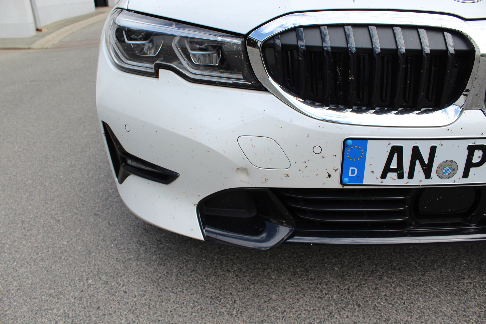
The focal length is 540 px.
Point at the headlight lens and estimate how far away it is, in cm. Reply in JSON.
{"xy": [176, 50], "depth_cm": 128.5}
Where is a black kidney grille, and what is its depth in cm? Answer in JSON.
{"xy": [371, 65], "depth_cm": 121.5}
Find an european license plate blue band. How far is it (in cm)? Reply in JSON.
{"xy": [353, 161], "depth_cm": 123.8}
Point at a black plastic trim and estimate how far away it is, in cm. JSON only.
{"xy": [128, 169], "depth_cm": 142.2}
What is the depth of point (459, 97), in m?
1.232
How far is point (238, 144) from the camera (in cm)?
123.7
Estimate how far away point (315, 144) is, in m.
1.224
